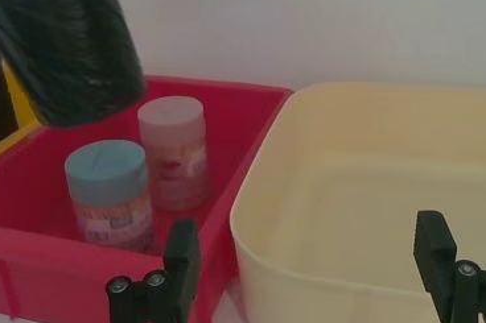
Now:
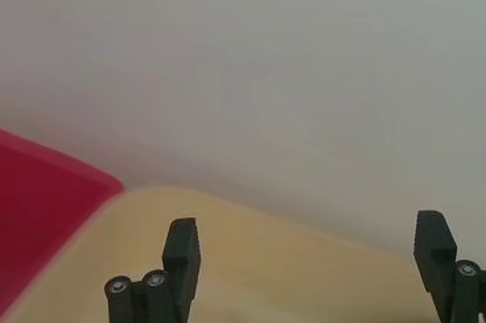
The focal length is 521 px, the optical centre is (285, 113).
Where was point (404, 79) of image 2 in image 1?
out of view
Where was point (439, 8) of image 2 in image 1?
out of view
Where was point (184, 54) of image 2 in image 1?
[337, 14]
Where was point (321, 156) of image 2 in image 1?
[462, 71]
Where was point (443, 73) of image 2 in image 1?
out of view
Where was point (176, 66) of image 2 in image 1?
[332, 26]
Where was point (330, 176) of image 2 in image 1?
[473, 86]
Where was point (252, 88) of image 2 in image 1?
[396, 28]
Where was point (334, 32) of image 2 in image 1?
out of view
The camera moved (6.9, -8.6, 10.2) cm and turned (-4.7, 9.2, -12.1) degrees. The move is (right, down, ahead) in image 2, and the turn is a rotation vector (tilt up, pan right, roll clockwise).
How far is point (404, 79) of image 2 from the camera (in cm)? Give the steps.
Match in image 1: out of view, so can't triangulate
Estimated depth ≈ 36.0 cm
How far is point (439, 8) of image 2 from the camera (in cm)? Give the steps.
Match in image 1: out of view, so can't triangulate
Estimated depth ≈ 33.2 cm
